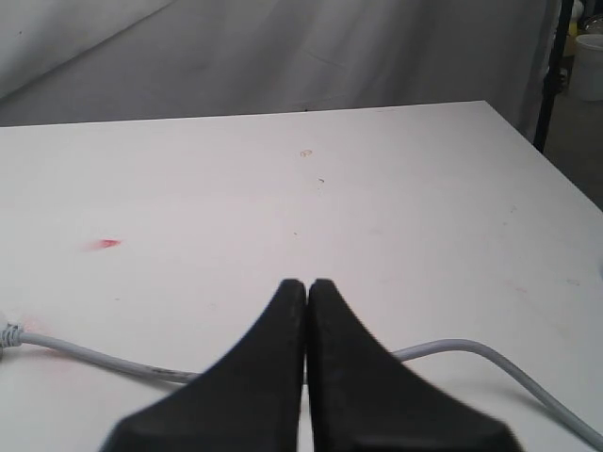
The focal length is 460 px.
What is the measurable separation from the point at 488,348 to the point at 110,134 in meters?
0.526

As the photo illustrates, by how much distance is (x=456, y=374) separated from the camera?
1.013 ft

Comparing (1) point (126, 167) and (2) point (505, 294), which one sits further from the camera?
(1) point (126, 167)

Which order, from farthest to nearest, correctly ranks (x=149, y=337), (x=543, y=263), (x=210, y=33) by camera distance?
(x=210, y=33), (x=543, y=263), (x=149, y=337)

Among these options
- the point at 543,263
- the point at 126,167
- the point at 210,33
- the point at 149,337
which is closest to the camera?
the point at 149,337

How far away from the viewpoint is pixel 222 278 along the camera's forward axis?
0.389m

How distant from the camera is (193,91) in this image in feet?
3.019

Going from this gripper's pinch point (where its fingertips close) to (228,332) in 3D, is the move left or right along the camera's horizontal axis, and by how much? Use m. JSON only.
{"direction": "left", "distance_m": 0.055}

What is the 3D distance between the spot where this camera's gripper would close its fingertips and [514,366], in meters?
0.236

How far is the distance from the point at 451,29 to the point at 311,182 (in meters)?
0.586

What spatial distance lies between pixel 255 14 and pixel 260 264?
2.004ft

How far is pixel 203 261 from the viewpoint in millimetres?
407

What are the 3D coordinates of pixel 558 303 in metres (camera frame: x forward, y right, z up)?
(0.358, 0.196, -0.075)

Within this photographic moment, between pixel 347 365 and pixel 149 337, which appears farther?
pixel 149 337

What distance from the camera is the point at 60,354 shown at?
0.330 meters

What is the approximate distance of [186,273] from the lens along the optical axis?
1.295ft

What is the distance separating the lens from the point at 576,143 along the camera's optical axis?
108.7 cm

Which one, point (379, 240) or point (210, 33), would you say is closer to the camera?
point (379, 240)

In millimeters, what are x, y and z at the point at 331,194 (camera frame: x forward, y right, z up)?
(490, 32, 12)

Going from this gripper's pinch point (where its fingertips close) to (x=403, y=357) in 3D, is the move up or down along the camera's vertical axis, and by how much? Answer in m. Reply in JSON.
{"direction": "down", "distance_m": 0.067}

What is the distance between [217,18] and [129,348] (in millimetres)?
687

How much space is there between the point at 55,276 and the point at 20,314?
0.043 m

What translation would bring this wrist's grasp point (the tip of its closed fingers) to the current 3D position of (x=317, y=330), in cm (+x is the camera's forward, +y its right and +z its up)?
(-2.9, 0.2, 0.9)

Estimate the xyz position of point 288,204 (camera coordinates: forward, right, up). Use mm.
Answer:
(475, -13, 1)

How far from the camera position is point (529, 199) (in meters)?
0.474

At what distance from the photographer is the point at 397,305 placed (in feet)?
1.179

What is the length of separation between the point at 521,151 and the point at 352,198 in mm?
228
